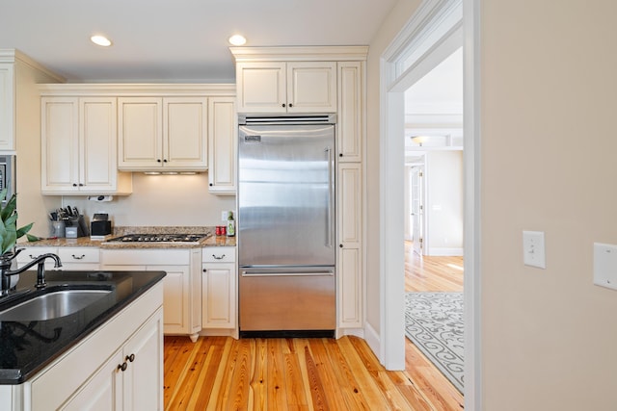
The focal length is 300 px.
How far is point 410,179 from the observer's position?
29.3 ft

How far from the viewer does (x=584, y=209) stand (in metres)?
0.81

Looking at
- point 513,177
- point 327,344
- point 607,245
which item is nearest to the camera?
point 607,245

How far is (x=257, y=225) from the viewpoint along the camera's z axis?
9.13ft

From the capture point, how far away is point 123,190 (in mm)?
3240

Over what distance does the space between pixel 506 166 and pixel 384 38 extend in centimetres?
177

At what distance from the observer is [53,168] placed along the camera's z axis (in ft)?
10.0

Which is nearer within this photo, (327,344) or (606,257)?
(606,257)

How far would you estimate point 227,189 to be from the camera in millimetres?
3068

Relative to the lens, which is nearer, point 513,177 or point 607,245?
point 607,245

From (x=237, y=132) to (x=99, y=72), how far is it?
6.05 ft

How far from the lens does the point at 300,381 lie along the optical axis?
7.11 ft

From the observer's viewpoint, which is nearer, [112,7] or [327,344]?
[112,7]

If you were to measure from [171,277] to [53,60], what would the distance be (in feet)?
8.08

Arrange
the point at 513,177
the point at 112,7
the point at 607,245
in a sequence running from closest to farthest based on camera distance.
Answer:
the point at 607,245 → the point at 513,177 → the point at 112,7

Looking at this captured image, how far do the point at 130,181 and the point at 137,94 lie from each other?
95 cm

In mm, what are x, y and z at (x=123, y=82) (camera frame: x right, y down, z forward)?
(-2145, -1433, 3490)

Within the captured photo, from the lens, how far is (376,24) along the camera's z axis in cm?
243

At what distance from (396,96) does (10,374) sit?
2.47 m

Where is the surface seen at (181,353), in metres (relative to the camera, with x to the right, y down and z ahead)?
(-1.08, 1.27, 2.56)

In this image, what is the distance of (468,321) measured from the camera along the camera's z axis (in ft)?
4.19

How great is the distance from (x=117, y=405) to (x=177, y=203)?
8.35 feet

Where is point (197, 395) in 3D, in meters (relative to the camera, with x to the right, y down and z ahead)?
(-0.74, 1.27, 2.01)
